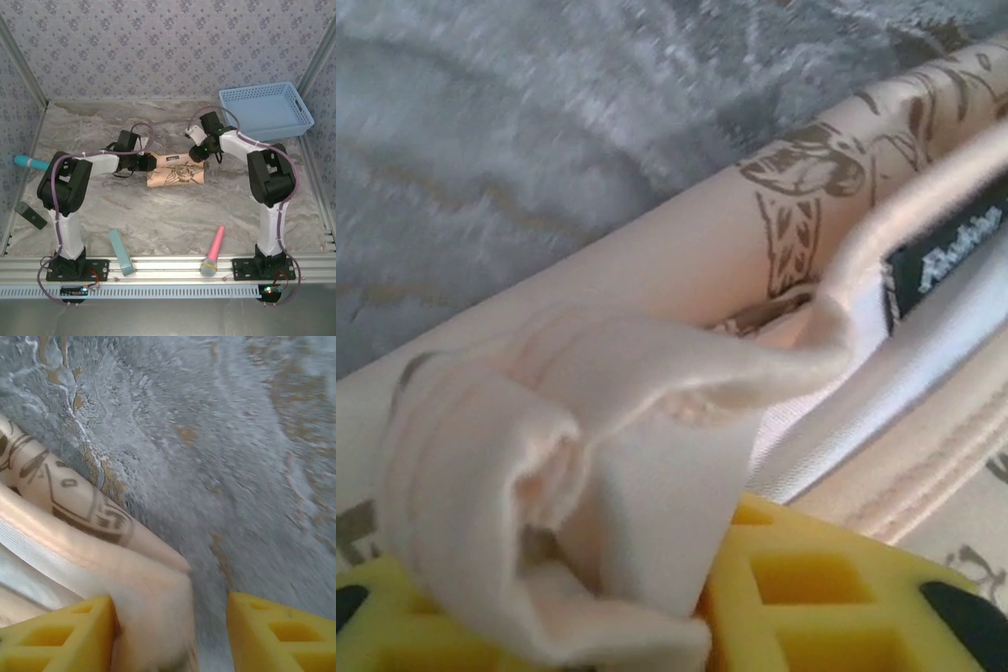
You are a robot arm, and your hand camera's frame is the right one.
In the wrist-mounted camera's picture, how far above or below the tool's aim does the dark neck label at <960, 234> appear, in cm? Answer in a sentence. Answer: It's 3.1 cm up.
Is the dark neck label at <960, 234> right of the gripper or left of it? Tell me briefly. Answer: My answer: right.
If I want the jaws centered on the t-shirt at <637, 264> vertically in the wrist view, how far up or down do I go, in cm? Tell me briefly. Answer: Target offset 3.1 cm up.
